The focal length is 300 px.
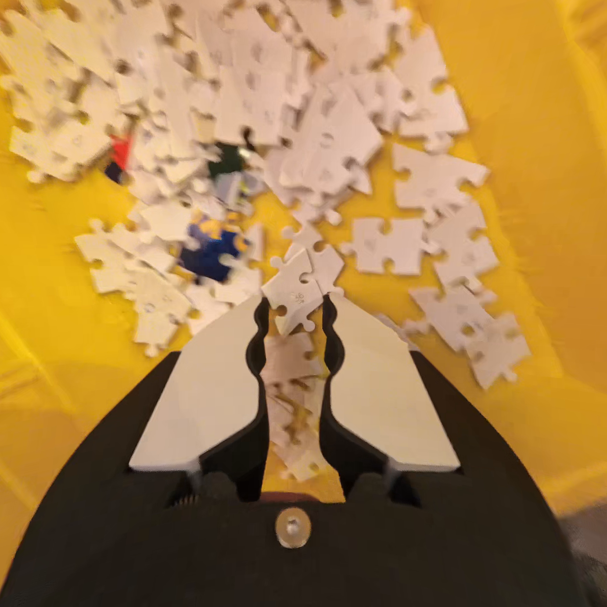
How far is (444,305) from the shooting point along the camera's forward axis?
0.466 feet

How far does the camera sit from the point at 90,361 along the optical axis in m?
0.128

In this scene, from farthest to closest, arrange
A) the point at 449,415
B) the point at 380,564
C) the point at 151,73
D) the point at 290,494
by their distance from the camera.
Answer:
the point at 290,494 > the point at 151,73 > the point at 449,415 > the point at 380,564

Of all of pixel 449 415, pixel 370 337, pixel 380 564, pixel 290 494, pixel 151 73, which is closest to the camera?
pixel 380 564

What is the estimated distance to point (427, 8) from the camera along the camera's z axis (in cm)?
11.8

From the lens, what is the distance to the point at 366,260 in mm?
139

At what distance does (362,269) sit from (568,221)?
0.239 feet

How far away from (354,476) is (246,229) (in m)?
0.110

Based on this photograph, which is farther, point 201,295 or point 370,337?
point 201,295

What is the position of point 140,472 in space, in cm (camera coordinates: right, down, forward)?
(-3.4, 3.5, 5.8)

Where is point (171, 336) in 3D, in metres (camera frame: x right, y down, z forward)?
(-0.069, 0.018, 0.150)

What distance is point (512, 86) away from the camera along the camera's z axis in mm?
103

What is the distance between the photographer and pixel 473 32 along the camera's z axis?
0.106 m

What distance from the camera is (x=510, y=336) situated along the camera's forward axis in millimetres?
143

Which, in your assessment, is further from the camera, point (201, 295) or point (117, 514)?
point (201, 295)

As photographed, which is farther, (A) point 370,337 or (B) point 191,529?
(A) point 370,337

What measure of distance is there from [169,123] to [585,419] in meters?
0.212

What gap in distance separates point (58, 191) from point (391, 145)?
0.156m

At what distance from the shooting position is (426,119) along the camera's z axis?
12.7 cm

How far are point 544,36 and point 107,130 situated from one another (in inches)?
6.31

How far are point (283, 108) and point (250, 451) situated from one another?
0.417 ft

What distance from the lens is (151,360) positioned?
6.14 inches

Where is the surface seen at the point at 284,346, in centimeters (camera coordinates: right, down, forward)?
(-1.0, 2.2, 14.8)
